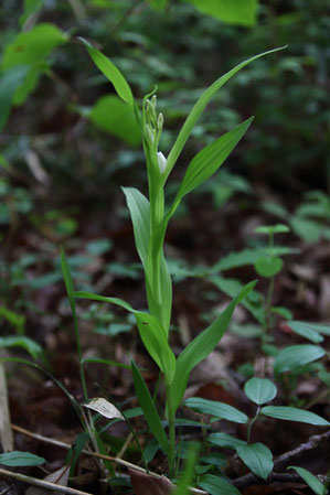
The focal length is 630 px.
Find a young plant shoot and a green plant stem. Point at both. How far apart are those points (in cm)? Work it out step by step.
Young plant shoot: pixel (156, 235), depth ~ 46.1 cm
Green plant stem: pixel (171, 430), depth ~ 47.8 cm
Difference in the image plane ~ 14.9 cm
Depth difference = 47.8 - 46.1 = 1.7 cm
Distance = sqrt(difference in the image plane**2 + depth difference**2) = sqrt(14.9**2 + 1.7**2) = 15.0 cm
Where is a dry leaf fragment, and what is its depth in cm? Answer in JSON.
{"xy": [51, 479], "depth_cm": 49.7}
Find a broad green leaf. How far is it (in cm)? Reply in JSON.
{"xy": [142, 246], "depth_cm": 48.7}
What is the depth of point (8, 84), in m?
0.70
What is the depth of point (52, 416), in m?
0.62
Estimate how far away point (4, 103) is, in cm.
69.1
